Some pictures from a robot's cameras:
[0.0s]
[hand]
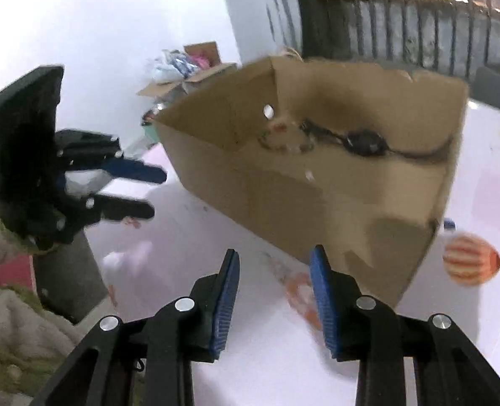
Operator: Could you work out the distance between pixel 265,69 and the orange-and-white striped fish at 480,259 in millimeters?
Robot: About 390 millimetres, straight-line.
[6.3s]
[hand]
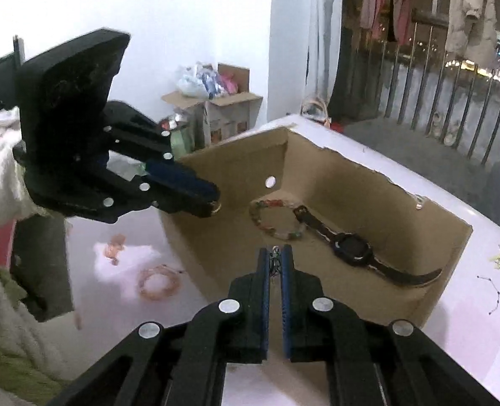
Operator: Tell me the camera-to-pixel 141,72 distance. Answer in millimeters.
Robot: The camera is 1325 millimetres from pixel 141,72.
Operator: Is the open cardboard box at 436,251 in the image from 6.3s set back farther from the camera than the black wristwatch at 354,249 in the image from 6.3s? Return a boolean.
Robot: False
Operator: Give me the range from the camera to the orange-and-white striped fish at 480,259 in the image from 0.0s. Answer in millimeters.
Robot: Roughly 167 millimetres.
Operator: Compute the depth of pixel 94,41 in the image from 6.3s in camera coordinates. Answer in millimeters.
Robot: The camera is 122 millimetres from pixel 94,41 in the image from 6.3s.
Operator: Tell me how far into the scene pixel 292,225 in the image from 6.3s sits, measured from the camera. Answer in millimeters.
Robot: I'd say 374 millimetres.
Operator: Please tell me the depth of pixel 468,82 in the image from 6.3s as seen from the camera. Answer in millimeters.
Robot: Estimated at 1288 millimetres.
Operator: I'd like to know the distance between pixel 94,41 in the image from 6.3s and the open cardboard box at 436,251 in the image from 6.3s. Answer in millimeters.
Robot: Around 386 millimetres, point to point.
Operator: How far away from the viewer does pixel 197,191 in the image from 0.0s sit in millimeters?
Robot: Looks like 313 millimetres.
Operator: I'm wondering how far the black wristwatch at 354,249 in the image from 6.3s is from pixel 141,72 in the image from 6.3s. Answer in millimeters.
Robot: They're about 1536 millimetres apart.
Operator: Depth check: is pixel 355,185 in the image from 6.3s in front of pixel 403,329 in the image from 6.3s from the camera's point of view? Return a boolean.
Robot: False
